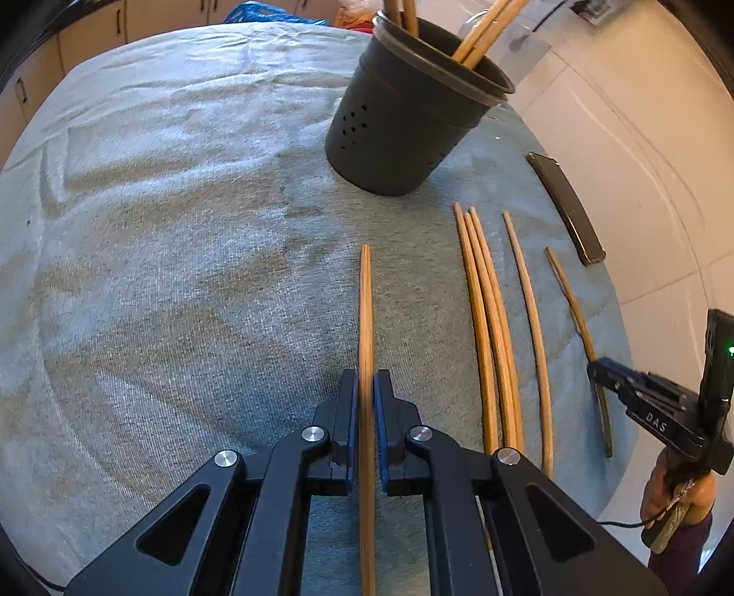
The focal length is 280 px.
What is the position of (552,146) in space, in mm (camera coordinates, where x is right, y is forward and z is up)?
(380, 408, 324)

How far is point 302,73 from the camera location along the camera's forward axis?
0.624 feet

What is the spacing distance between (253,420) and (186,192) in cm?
12.4

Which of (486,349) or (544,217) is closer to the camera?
(486,349)

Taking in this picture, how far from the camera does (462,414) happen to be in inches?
5.59

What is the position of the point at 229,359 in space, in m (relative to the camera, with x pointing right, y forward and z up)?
(-0.059, 0.111, -0.023)

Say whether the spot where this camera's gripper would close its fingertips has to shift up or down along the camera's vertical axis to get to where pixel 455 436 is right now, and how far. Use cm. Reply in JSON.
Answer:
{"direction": "down", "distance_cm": 3.6}

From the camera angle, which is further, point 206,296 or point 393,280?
point 393,280

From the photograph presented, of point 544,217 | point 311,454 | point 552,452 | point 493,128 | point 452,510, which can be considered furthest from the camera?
point 493,128

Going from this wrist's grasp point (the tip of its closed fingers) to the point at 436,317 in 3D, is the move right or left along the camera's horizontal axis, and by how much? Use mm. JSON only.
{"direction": "right", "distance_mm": 41}

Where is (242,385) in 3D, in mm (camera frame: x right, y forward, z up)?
(-53, 110, -34)

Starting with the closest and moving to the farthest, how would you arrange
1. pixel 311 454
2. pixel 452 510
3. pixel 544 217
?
pixel 452 510
pixel 311 454
pixel 544 217

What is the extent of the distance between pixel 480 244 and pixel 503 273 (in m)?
0.028

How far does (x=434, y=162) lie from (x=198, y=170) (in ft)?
0.460

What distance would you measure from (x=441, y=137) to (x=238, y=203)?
113 mm

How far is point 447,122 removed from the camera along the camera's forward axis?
112 mm

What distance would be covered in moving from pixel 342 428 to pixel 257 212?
11.4 cm

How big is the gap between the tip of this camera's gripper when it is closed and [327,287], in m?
0.048

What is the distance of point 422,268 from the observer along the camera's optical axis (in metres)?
0.162

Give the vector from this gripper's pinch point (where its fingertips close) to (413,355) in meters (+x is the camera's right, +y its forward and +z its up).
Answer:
(0.025, 0.012, 0.009)

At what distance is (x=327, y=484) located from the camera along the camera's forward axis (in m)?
0.064

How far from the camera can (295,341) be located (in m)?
0.124

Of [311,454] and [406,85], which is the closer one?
[311,454]

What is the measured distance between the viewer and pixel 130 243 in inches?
4.16

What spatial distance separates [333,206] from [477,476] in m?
0.147

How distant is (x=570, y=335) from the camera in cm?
20.2

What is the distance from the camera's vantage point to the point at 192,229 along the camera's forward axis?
0.397 ft
